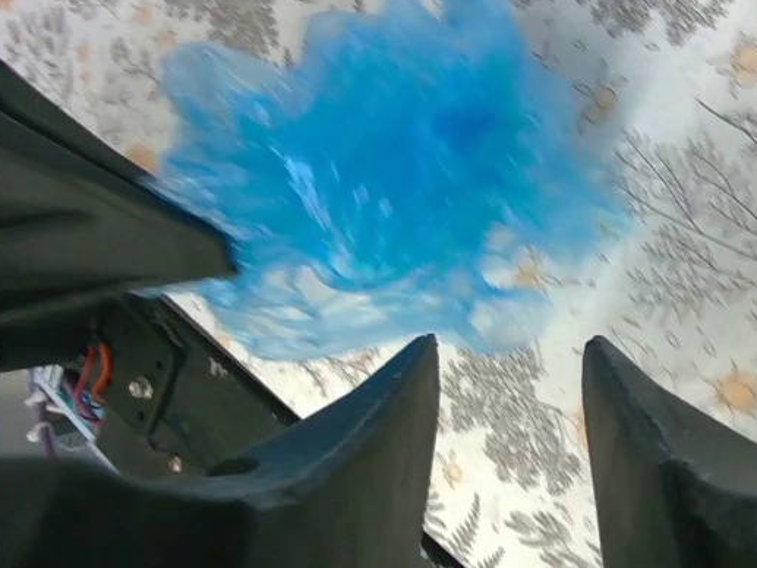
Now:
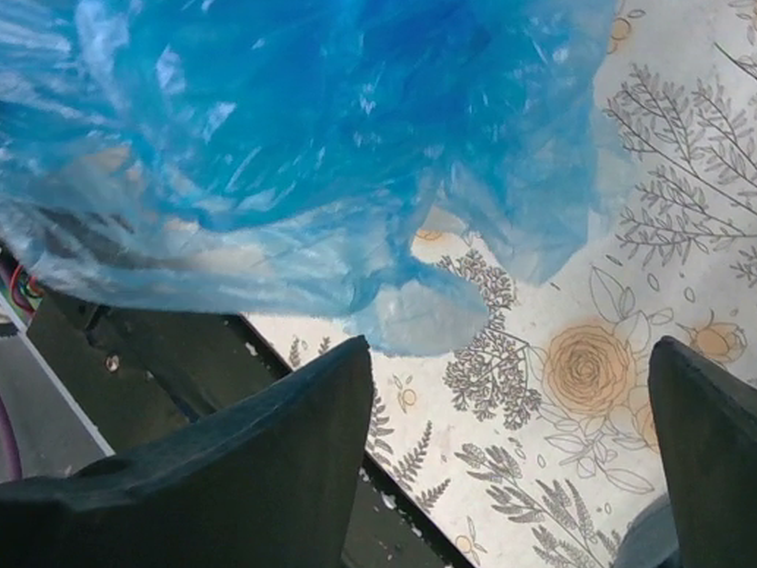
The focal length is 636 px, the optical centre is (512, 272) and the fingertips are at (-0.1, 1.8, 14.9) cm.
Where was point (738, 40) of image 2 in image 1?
[721, 95]
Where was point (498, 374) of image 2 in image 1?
[535, 442]
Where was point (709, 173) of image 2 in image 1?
[712, 228]
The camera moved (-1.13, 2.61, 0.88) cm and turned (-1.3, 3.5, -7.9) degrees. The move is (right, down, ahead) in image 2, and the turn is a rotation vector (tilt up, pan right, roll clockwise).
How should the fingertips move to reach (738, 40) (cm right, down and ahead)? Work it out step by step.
Same point in image 1: (721, 95)
Lens distortion: small
Without the rotation = (721, 95) rotated by (1.3, -3.5, 7.9) degrees = (703, 110)
Parallax in y = 110 − 40 = 70 px
Pixels from centre = 110 − 272 = -162 px
Depth = (focal length × move down − pixels from centre × move ahead) ÷ parallax = (636 × 2.61 − (-162) × 0.88) ÷ 70 = (1659.96 − (-142.56)) ÷ 70 = 1802.52 ÷ 70 = 25.8 cm
Right of the camera = (x − centre x) × depth ÷ focal length = (738 − 512) × 25.8 ÷ 636 = 9.2 cm
Down from the camera = (y − centre y) × depth ÷ focal length = (40 − 272) × 25.8 ÷ 636 = -9.4 cm
Offset = (right, down, depth) − fingertips = (9.2, -9.4, 25.8) − (-0.1, 1.8, 14.9) = (9.3, -11.2, 10.9) cm
Would the fingertips close on that exact spot? no
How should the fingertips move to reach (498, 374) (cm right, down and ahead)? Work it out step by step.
Same point in image 1: (535, 442)
Lens distortion: small
Without the rotation = (535, 442) rotated by (1.3, -3.5, 7.9) degrees = (474, 426)
Parallax in y = 426 − 374 = 52 px
Pixels from centre = 426 − 272 = 154 px
Depth = (focal length × move down − pixels from centre × move ahead) ÷ parallax = (636 × 2.61 − 154 × 0.88) ÷ 52 = (1659.96 − 135.52) ÷ 52 = 1524.44 ÷ 52 = 29.3 cm
Right of the camera = (x − centre x) × depth ÷ focal length = (498 − 512) × 29.3 ÷ 636 = -0.6 cm
Down from the camera = (y − centre y) × depth ÷ focal length = (374 − 272) × 29.3 ÷ 636 = 4.7 cm
Offset = (right, down, depth) − fingertips = (-0.6, 4.7, 29.3) − (-0.1, 1.8, 14.9) = (-0.5, 2.9, 14.4) cm
Would the fingertips close on that exact spot? no
